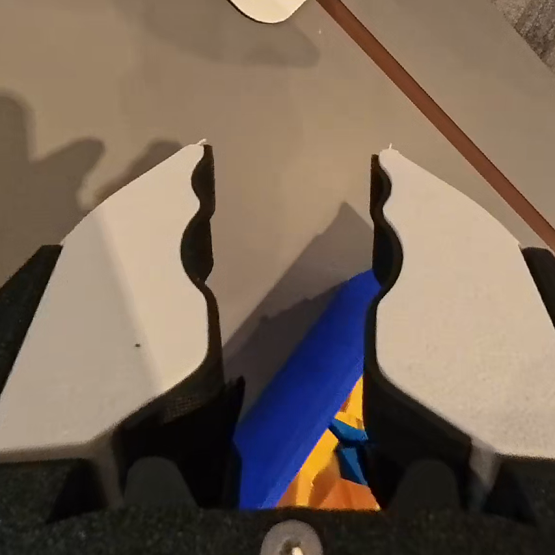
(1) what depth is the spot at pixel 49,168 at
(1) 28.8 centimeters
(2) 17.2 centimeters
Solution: 1
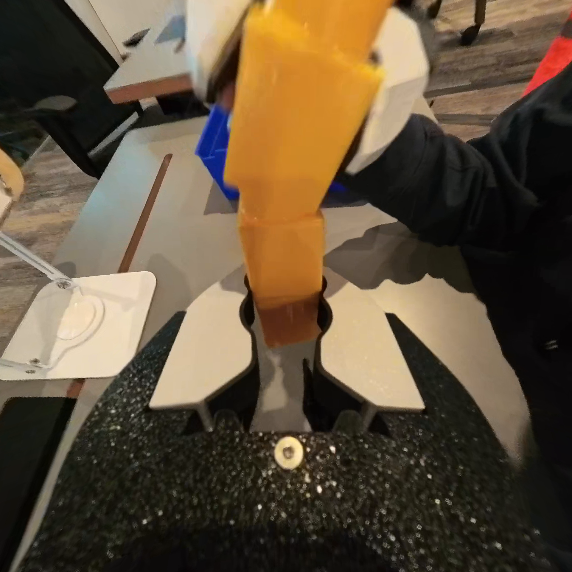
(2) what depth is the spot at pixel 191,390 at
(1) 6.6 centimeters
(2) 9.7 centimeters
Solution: 1
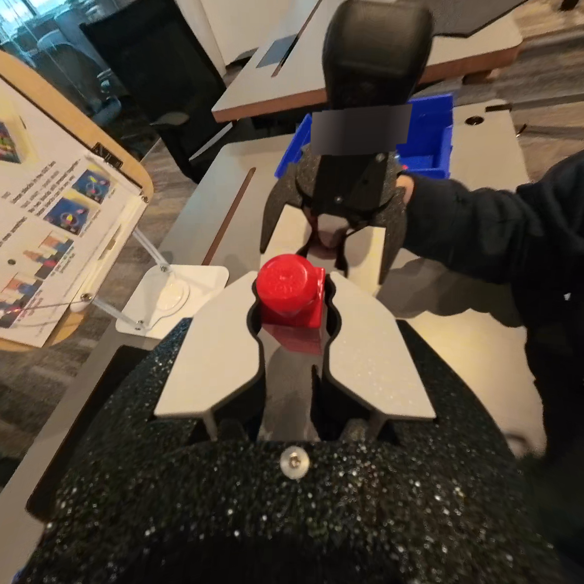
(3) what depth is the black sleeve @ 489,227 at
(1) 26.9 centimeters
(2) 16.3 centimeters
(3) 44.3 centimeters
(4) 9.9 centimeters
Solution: 1
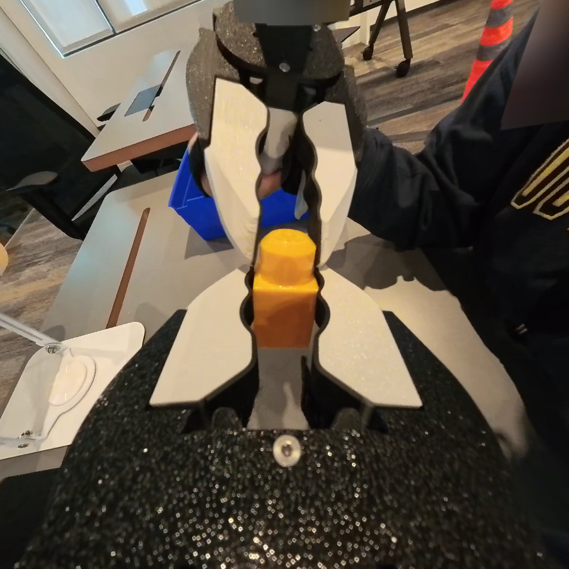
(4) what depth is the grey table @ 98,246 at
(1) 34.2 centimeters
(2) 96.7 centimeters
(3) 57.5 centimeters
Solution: 3
